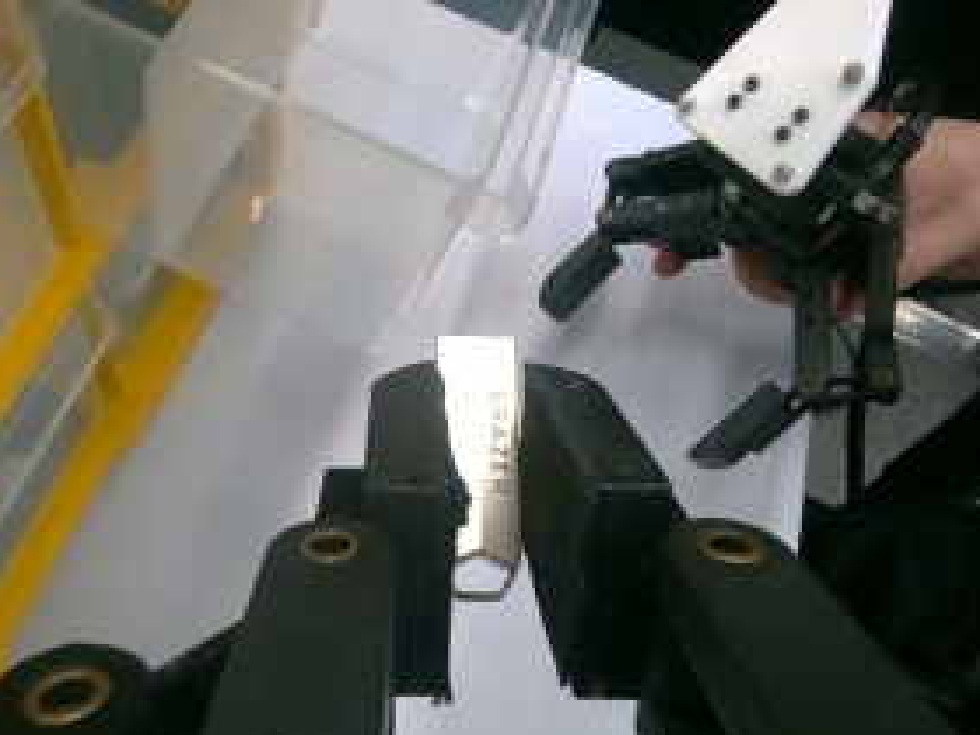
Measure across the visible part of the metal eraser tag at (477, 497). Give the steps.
Real size ≈ 3.9 cm
Opposite edges: (477, 337), (477, 596)
Size in pixels = 596 − 337 = 259 px
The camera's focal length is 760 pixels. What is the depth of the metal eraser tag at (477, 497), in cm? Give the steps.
Distance = focal length × real size ÷ size in pixels = 760 × 3.9 ÷ 259 = 11.4 cm
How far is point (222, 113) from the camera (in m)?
0.153
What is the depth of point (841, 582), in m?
0.377
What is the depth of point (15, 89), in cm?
15.1
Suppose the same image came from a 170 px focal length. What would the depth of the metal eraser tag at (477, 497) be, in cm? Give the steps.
Distance = focal length × real size ÷ size in pixels = 170 × 3.9 ÷ 259 = 2.6 cm
